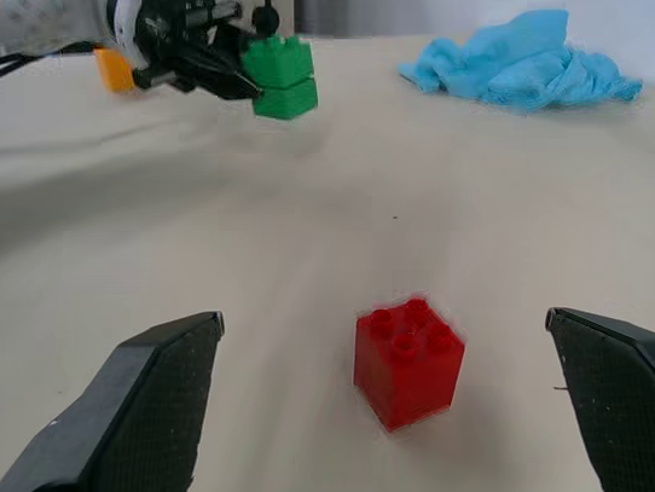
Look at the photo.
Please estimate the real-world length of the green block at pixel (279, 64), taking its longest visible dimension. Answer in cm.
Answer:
5.5cm.
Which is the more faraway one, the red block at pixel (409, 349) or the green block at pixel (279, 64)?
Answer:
The green block.
